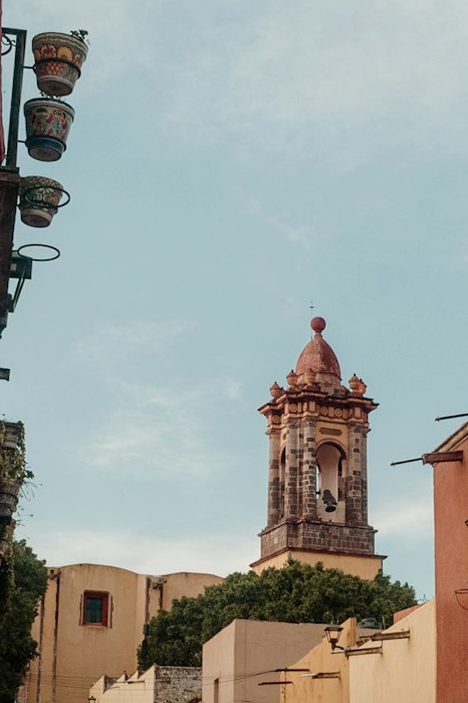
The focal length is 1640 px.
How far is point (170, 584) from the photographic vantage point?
2819 inches

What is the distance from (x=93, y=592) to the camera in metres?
72.0

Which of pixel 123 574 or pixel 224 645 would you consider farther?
pixel 123 574

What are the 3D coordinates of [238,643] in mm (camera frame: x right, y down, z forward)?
(106, 7471, 41904)

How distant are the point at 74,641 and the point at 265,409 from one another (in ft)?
43.1

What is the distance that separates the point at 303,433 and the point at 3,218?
2205 inches

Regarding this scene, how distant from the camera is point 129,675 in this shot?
6151 cm

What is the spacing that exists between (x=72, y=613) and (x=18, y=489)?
55.9m

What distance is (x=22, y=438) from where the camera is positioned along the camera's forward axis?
667 inches

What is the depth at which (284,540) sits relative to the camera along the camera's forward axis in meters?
65.1

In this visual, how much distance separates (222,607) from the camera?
59810mm

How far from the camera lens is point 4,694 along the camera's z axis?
52.0m

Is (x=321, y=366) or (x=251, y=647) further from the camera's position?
(x=321, y=366)

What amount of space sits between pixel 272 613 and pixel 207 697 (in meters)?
14.9

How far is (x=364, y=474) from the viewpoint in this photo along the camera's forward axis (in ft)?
225

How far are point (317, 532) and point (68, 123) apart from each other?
54.0m

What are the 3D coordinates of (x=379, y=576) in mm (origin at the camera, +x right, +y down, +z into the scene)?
(5645, 8760, 63540)

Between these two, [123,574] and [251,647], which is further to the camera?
[123,574]

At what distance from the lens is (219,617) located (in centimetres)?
5955

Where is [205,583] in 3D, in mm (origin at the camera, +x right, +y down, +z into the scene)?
(-1243, 9988, 70537)

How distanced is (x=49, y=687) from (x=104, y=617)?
386cm
